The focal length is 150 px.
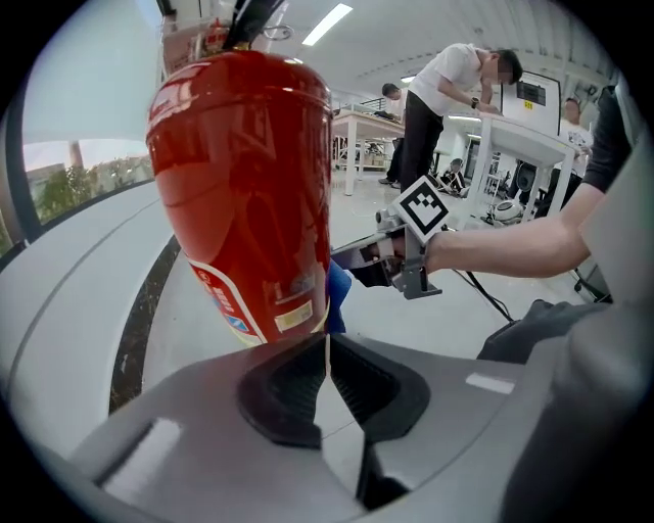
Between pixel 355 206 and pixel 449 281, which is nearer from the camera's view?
pixel 449 281

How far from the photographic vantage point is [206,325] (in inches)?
13.67

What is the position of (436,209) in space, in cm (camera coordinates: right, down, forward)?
(13.9, -6.1, 16.2)

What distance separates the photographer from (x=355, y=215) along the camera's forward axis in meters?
0.992

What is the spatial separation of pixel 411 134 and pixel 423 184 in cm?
115.8

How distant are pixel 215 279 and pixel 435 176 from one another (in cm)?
319.1

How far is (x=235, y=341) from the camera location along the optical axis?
0.321m

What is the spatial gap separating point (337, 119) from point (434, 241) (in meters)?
1.600

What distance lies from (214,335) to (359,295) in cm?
41.9

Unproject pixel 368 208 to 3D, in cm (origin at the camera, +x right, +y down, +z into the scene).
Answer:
(32.7, -37.8, 110.5)

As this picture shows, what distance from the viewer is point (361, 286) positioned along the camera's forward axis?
47.6 cm

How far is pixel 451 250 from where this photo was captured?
18.1 cm

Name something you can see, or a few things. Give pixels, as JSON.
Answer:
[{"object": "extinguisher", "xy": [245, 173]}]

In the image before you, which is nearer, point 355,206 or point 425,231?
point 425,231

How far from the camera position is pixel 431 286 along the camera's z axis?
0.202 m

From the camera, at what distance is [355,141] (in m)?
1.152

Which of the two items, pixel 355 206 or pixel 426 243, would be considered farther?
pixel 355 206

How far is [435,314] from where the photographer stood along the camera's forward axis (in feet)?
1.242
